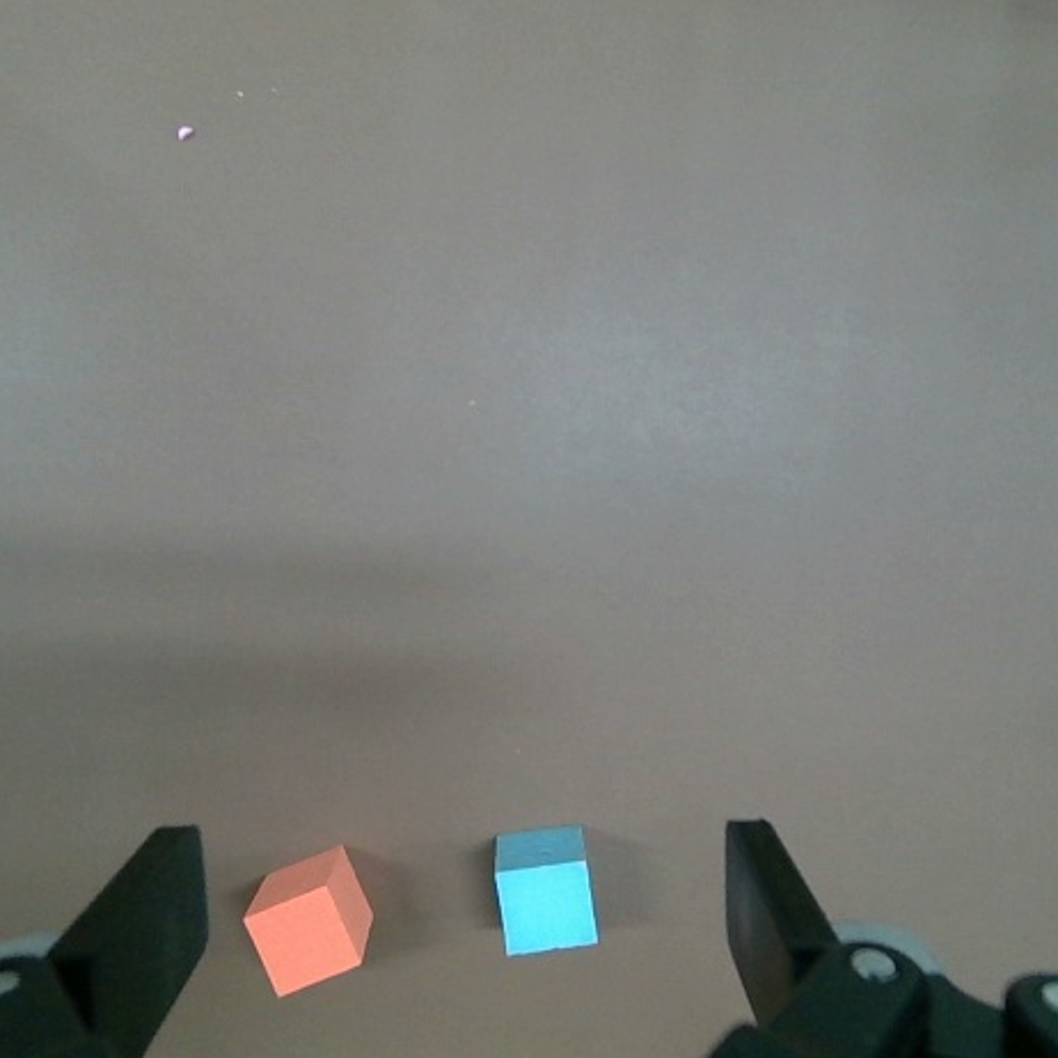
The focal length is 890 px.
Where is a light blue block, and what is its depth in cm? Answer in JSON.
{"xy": [543, 875], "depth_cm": 58.1}
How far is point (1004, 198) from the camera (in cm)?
61.3
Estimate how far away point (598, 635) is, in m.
0.627
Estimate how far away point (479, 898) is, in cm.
63.8
